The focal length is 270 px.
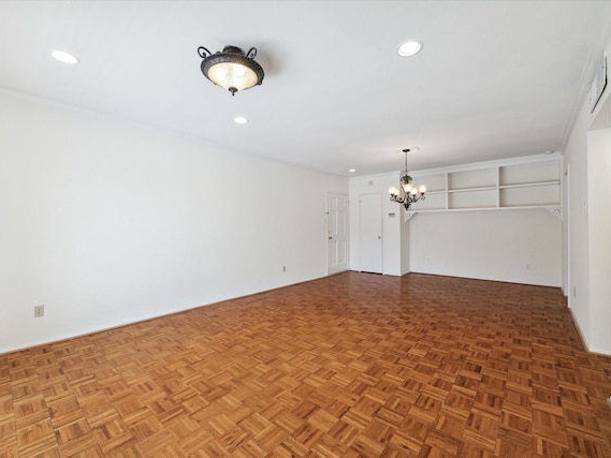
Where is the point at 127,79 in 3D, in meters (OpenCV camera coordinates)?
(-1.55, -1.29, 2.30)

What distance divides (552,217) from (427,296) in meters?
2.98

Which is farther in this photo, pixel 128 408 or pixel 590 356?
pixel 590 356

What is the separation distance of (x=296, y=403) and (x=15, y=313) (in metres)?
2.85

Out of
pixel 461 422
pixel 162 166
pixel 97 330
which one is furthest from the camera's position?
pixel 162 166

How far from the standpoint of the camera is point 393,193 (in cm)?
506

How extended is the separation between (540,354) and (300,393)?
2250 mm

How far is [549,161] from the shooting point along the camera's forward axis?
17.1ft

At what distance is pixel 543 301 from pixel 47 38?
6.38 metres

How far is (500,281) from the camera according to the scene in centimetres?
571

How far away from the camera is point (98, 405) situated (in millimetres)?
1782

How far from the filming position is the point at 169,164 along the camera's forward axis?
11.9 ft

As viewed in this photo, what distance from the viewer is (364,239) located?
6.94 metres

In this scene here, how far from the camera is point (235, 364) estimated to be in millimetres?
2347

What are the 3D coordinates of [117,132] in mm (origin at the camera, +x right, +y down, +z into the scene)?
(-2251, -1155, 3165)

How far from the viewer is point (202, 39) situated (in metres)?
1.80

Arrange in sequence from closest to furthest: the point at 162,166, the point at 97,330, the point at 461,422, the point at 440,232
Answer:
the point at 461,422
the point at 97,330
the point at 162,166
the point at 440,232

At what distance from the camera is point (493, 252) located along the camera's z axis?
5.80m

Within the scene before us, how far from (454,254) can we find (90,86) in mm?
6805

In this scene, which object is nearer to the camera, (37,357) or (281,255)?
(37,357)

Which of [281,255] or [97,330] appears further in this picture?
[281,255]

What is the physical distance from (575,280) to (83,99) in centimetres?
602

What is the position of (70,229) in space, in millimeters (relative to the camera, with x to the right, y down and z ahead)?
(-2525, 0, 2818)
